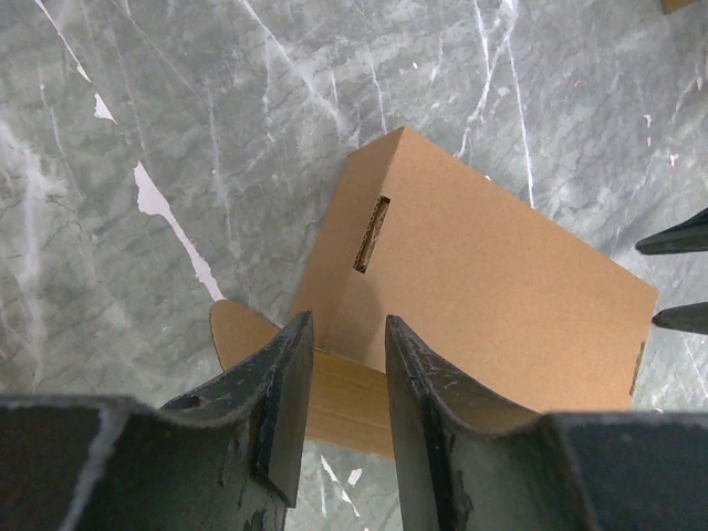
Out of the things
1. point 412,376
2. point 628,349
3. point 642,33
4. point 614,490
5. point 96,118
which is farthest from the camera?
point 642,33

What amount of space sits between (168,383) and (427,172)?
0.448 feet

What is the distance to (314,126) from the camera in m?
0.205

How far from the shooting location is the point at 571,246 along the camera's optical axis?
0.206 meters

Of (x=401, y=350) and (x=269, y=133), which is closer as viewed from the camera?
(x=401, y=350)

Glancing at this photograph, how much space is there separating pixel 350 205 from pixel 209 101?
0.075 metres

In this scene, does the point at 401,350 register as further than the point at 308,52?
No

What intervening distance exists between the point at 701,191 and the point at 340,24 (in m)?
0.327

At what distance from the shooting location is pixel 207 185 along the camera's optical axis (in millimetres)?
185

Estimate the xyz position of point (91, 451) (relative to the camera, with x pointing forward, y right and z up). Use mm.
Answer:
(32, -19, -14)

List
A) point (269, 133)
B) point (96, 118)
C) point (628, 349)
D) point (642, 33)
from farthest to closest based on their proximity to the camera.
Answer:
1. point (642, 33)
2. point (628, 349)
3. point (269, 133)
4. point (96, 118)

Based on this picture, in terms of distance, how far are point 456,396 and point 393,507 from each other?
183 mm

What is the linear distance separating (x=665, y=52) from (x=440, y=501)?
0.394 meters

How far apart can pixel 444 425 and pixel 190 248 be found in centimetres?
14.5

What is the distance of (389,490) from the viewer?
0.744 ft

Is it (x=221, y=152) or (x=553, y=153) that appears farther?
(x=553, y=153)

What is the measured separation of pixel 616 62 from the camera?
0.984ft

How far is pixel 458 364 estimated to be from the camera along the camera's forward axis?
17.7 cm

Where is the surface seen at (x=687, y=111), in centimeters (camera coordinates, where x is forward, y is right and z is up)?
(33.8, 26.4, 12.4)

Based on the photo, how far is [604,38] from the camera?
294 mm

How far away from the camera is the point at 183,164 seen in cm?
18.0

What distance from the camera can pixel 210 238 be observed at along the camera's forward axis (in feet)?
0.610

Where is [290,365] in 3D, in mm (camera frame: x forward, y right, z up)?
(98, -14, -22)
